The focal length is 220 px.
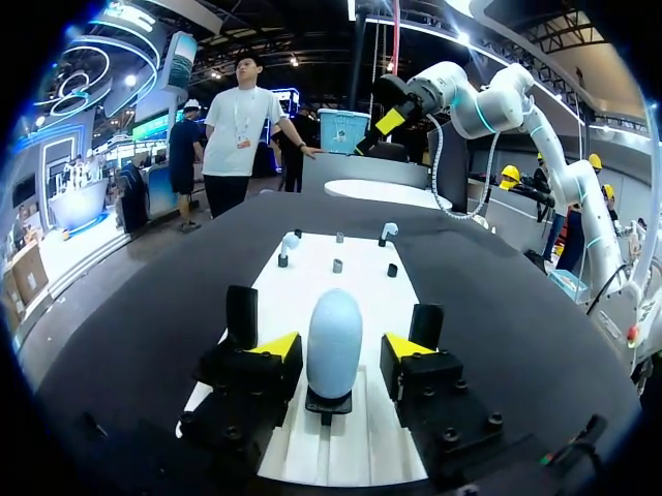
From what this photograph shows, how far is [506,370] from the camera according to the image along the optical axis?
0.11m

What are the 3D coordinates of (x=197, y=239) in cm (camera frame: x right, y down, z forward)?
(-22.7, -2.2, 29.0)

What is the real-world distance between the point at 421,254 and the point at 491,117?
13.09 inches

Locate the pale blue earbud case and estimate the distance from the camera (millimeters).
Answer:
(333, 333), 79 millimeters

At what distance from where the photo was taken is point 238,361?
0.231ft

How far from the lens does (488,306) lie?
0.637ft

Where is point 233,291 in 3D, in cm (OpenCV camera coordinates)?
(-6.4, 2.3, 11.8)

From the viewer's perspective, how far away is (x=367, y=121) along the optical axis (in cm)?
127.6

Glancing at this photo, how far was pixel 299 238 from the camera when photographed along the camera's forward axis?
11.58 inches

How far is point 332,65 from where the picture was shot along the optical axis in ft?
14.08

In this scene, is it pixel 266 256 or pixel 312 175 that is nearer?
pixel 266 256

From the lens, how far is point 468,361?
12.7 cm

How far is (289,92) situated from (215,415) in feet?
20.89

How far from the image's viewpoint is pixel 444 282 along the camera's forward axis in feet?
0.78

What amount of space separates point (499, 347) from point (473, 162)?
690.9 cm

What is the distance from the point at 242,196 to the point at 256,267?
1.23 metres

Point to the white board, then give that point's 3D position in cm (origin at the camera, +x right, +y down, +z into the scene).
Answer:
(357, 277), at (1.7, 2.5, 22.2)

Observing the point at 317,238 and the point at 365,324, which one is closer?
the point at 365,324

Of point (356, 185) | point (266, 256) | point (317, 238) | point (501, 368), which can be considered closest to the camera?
point (501, 368)
